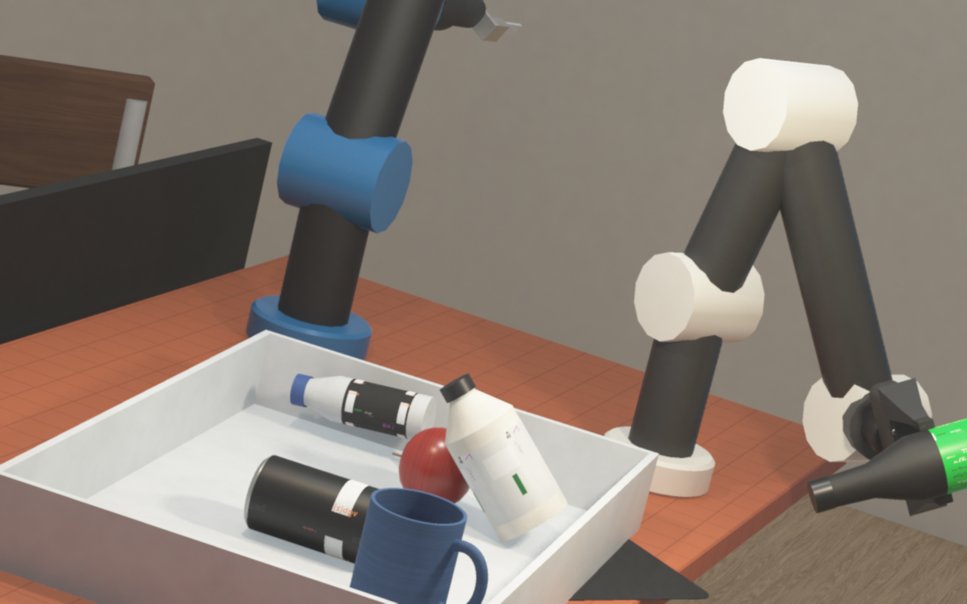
The front-to-back separation from the bottle near column 499, row 460 back to the point at column 905, row 82 is 3.0 m.
The direct distance between the can near column 307, row 506 and the bottle near column 499, row 460 works out to 0.2 m.
The depth at the point at column 346, row 235 is 3.1 m.
The z-distance from the camera to the can near column 307, row 506 is 2.5 m.
The segment joining the point at column 456, row 422 and the point at column 713, row 171 has a length of 3.2 m.
Going straight from the point at column 370, row 269 to the point at column 236, row 429 covers 3.3 m.
